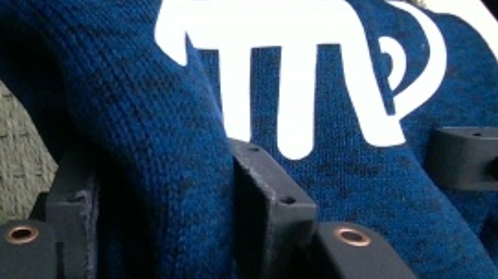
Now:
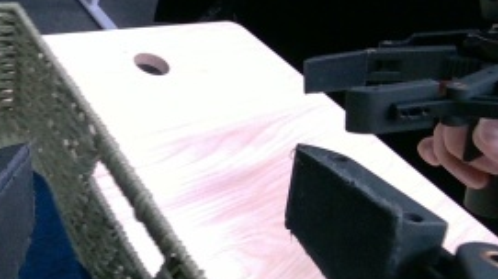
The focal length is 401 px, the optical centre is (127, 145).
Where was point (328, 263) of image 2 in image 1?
on the gripper
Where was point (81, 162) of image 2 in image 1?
hidden
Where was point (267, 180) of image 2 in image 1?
hidden
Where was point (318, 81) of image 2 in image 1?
moved
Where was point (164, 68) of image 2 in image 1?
out of view
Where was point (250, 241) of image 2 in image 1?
hidden
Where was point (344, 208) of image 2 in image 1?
on the gripper
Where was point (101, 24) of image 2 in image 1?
out of view
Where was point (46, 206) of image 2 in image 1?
hidden
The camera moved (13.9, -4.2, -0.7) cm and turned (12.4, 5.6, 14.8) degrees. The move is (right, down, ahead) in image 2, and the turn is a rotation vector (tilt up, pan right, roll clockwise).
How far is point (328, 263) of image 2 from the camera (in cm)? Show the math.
Same point in image 1: it moves with the camera, so can't triangulate
Depth ~ 8.7 cm
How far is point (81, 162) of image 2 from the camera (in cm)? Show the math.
Same point in image 1: hidden, so can't triangulate
Depth ~ 27.3 cm
